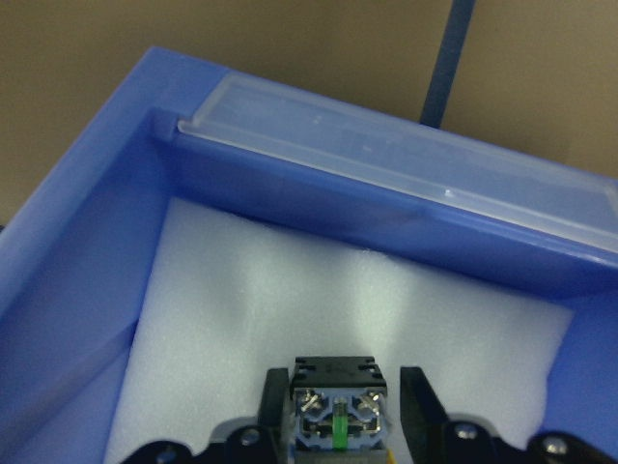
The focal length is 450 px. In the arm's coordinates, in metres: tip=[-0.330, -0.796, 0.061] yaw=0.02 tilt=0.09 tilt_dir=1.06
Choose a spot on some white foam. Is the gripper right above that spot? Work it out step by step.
White foam: pixel (245, 295)
Going straight down, the gripper lands at: (344, 394)
Error right in the picture ≈ -0.037 m
Error up in the picture ≈ 0.033 m
Picture right, in the arm's axes = (cos(yaw), sin(yaw)) = (cos(0.02), sin(0.02)) = (1.000, 0.020)
Picture up, in the arm's axes = (-sin(yaw), cos(yaw)) = (-0.020, 1.000)
Move = error right × picture right + error up × picture up = -0.037 × (1.000, 0.020) + 0.033 × (-0.020, 1.000) = (-0.038, 0.032) m
Target = tip + move = (-0.330, -0.796) + (-0.038, 0.032) = (-0.368, -0.764) m
Distance to move = √((-0.038)² + 0.032²) = 0.050 m
Lined up (within 0.02 m)? 0.050 ≥ 0.02, so no
